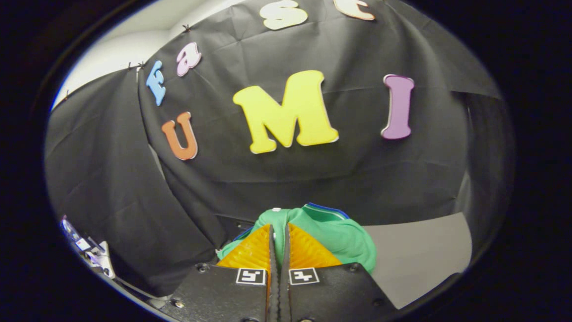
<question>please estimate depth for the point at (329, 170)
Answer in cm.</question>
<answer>approx. 62.1 cm</answer>
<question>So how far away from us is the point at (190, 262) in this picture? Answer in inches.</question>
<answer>approx. 35.5 in</answer>
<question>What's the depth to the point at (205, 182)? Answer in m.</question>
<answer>approx. 0.864 m</answer>
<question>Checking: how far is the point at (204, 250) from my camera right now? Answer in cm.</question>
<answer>approx. 104.7 cm</answer>
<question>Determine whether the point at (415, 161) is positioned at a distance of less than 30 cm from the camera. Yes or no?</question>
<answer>no</answer>
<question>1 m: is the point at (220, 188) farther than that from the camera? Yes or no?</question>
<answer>no</answer>
